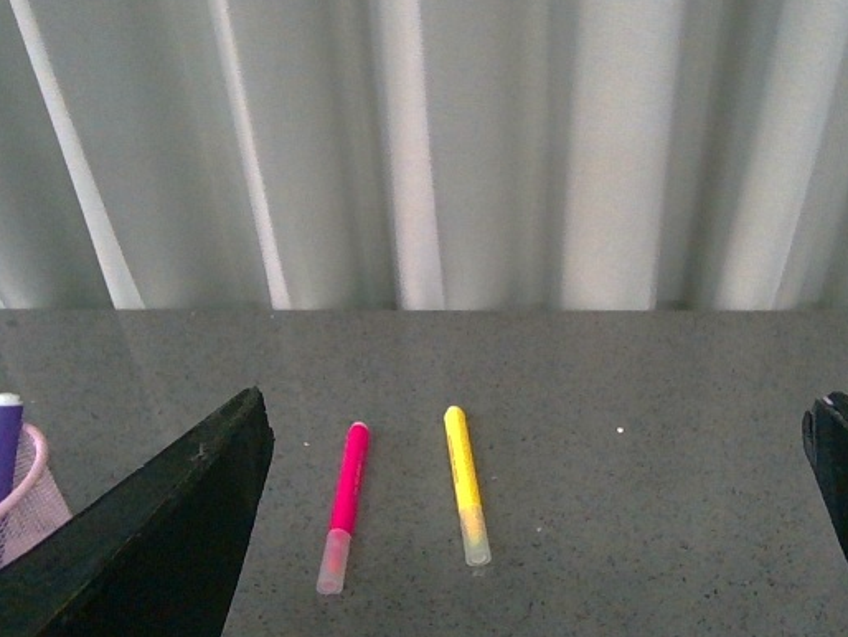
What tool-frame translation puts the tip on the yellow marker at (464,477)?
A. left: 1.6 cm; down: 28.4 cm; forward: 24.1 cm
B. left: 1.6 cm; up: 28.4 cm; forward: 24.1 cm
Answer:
A.
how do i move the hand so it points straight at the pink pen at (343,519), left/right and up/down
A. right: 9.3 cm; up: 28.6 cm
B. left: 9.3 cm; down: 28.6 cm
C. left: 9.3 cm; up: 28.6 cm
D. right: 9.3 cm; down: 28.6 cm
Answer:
B.
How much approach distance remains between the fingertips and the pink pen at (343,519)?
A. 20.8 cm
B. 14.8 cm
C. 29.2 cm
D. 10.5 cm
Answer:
A.
